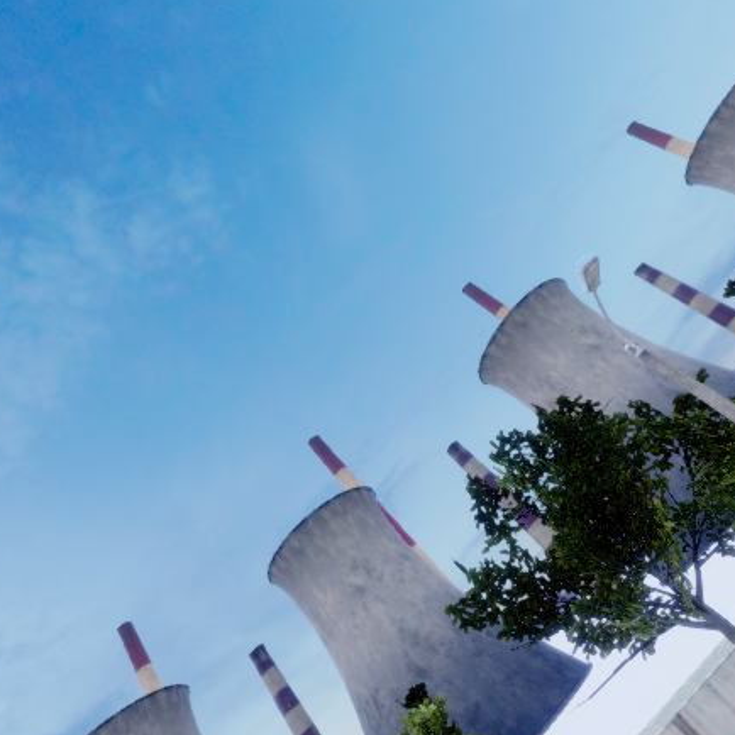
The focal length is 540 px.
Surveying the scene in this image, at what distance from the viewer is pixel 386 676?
263ft

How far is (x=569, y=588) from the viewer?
16845mm

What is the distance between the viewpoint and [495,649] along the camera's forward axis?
79.7m

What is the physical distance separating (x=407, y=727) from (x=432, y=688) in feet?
229

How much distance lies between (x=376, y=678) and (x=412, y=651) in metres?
6.71

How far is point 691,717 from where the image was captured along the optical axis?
1099cm

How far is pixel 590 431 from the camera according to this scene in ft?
52.1

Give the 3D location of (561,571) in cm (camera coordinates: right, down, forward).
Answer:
(609, 637, 1754)

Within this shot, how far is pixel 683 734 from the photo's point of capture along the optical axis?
35.8 feet

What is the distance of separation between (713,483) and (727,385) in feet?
258

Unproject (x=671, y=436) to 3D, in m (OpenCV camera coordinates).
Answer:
(8.11, 1.78, 14.78)

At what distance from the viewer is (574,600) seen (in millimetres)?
16011

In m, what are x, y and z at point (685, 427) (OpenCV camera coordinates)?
(8.28, 1.52, 14.45)

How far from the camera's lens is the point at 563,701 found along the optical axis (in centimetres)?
7228

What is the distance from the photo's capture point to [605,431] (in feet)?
53.7
